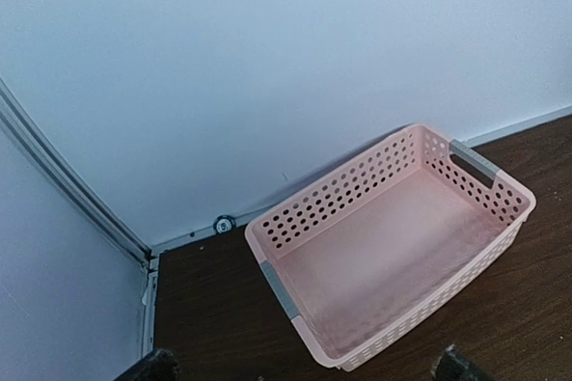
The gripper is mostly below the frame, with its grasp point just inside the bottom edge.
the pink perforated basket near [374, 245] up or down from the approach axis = down
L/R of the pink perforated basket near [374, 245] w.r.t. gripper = right
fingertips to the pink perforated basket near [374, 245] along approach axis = 30 centimeters
